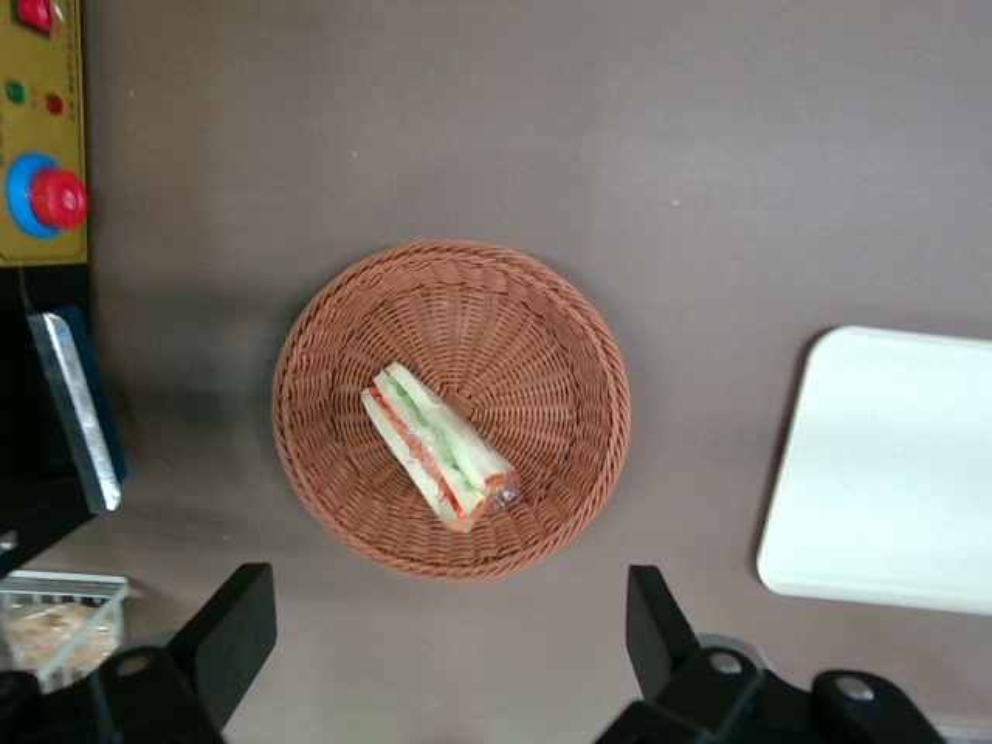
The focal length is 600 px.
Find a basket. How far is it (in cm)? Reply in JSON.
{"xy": [501, 337], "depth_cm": 50.9}
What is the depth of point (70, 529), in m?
0.503
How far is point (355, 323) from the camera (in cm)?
50.8
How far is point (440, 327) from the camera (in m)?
0.508
